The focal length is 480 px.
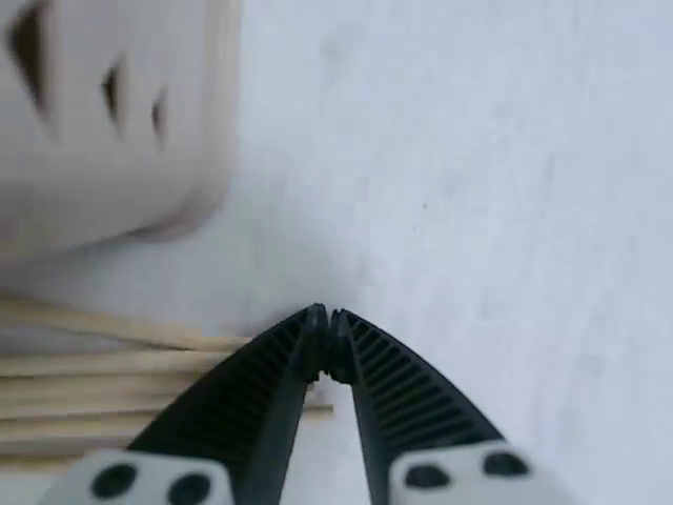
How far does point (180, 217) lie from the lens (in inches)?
5.73

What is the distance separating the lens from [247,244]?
0.148 m

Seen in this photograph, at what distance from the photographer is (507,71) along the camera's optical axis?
146mm

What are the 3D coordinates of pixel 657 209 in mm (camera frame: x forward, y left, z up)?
(155, -106, 12)

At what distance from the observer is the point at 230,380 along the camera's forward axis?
0.103 meters

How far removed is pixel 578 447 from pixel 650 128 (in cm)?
10.6

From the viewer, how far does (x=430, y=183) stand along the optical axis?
14.9 cm

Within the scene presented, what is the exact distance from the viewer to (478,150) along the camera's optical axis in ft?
0.486

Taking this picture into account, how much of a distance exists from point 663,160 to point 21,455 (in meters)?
0.221

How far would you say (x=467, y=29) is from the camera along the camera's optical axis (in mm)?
144

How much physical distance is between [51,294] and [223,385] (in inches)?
3.01

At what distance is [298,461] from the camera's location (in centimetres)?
15.8

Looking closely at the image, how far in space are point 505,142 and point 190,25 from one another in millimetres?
98

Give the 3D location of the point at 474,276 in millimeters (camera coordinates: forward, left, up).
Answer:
(153, -46, -10)
